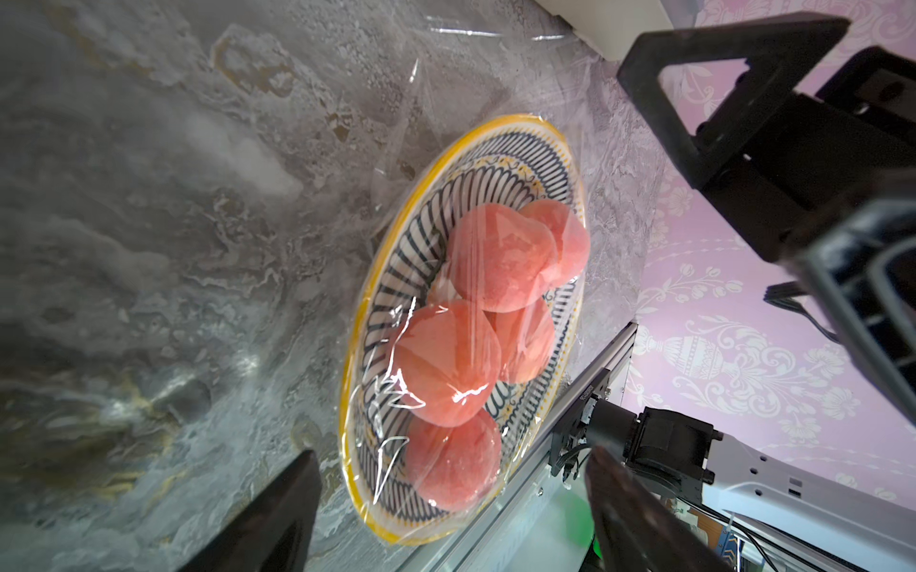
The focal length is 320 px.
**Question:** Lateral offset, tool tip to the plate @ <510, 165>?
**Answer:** 2.9cm to the right to line up with the plate @ <510, 165>.

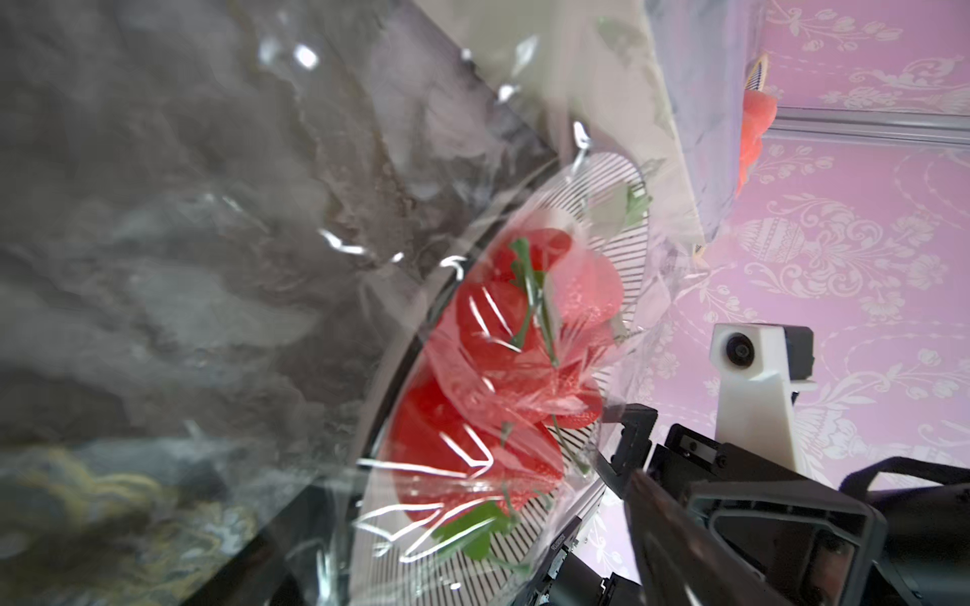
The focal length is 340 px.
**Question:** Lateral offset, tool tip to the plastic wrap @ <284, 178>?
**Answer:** 4.6cm to the left to line up with the plastic wrap @ <284, 178>.

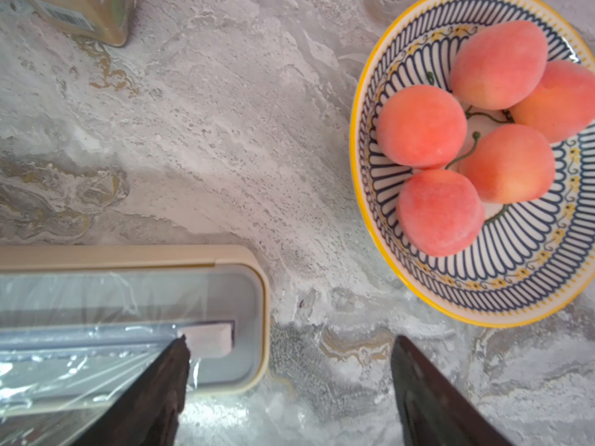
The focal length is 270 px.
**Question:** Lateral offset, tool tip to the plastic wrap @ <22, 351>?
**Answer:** 10.1cm to the left to line up with the plastic wrap @ <22, 351>.

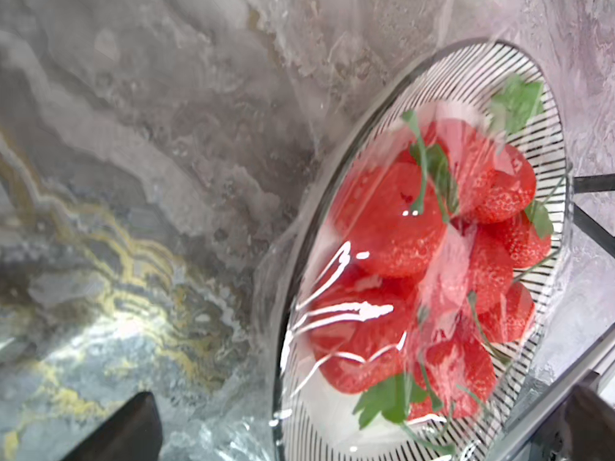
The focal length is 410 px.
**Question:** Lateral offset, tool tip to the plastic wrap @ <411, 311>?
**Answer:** 1.7cm to the right to line up with the plastic wrap @ <411, 311>.

